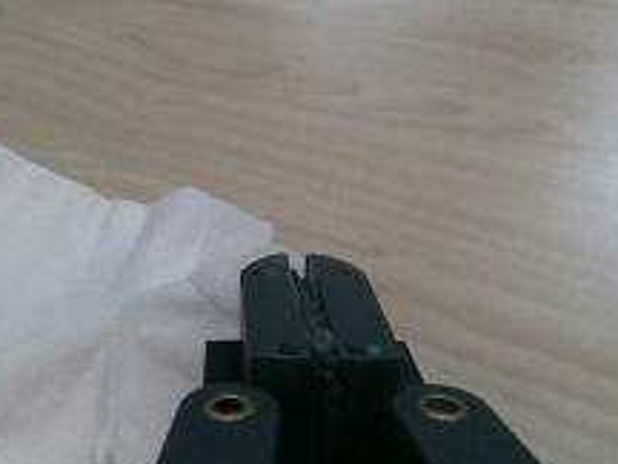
Tell me the distance between the camera and the point at (587, 73). Roughly is fine. Tell me briefly.
30 cm from the camera.
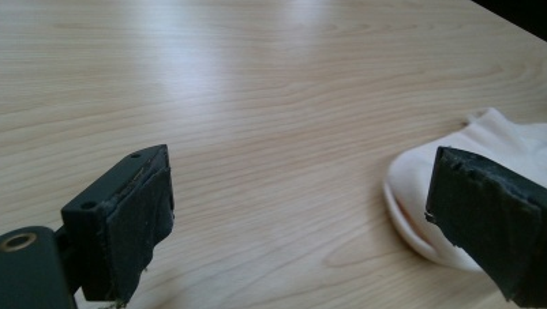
Tell me the distance between the camera and the point at (38, 106). Roughly is fine. Tell me briefly.
16 cm from the camera.
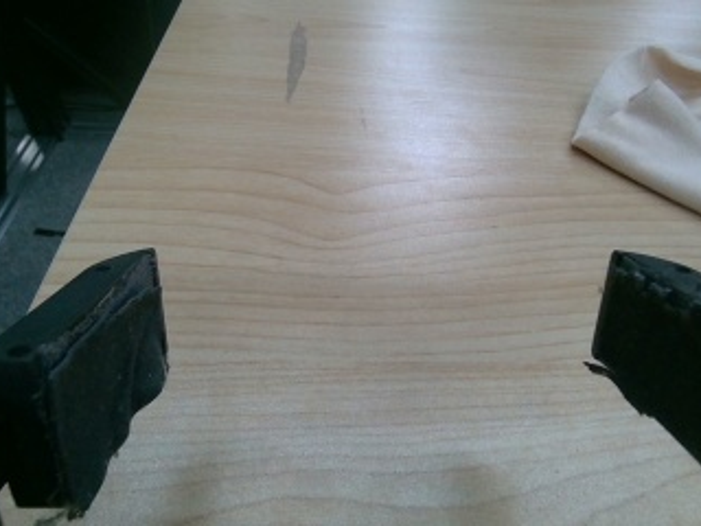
Tell me the distance between the camera and the point at (564, 79). Roughly is fine. Tell me briefly.
26 cm from the camera.
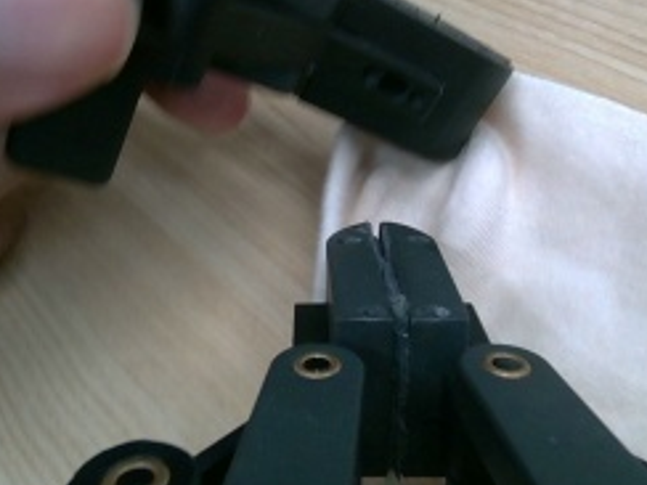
Tell me the distance between the camera and the point at (407, 128). Roughly is fine. Tell me briefly.
10 cm from the camera.
